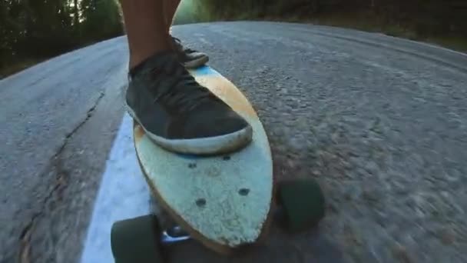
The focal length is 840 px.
Q1. Would you say the skateboard deck is wider than 0.44 ft?
A1. Yes

Q2. Tell me how far it is between the shoe sole @ [200, 143] and the skateboard wheel @ [300, 204]. Use feet. Leave out the unit.
A2. 0.7

